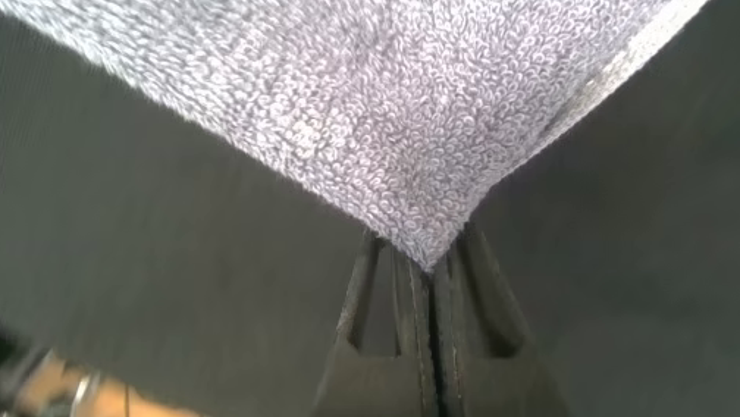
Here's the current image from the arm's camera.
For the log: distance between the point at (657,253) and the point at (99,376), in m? 0.242 m
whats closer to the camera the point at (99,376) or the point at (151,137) The point at (151,137)
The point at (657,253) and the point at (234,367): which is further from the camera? The point at (234,367)
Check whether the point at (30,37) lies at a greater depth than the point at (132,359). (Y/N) N
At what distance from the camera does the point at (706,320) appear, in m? 0.184 m
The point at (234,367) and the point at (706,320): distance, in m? 0.198 m
